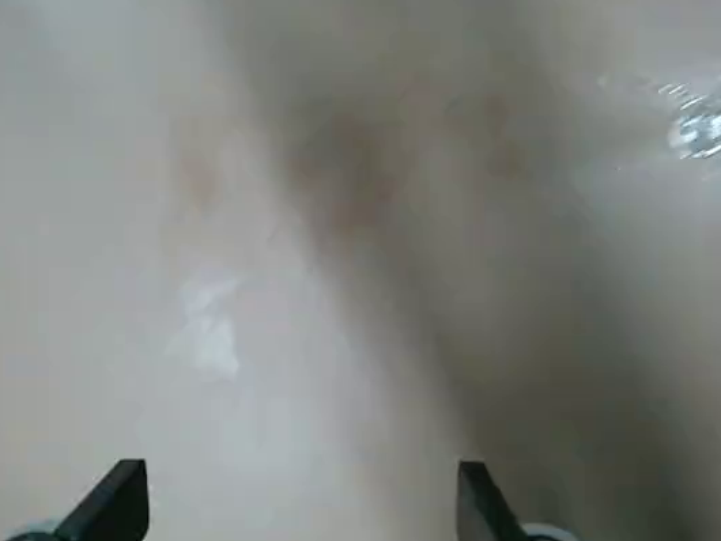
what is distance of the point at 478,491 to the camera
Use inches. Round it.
Looks like 5 in.
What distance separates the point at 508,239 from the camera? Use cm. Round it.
I'd estimate 54 cm.
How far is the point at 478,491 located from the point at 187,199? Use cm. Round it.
Around 44 cm.
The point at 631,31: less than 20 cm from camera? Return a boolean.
False
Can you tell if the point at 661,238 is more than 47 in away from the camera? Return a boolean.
False
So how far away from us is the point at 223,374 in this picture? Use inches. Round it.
Maybe 21 in.
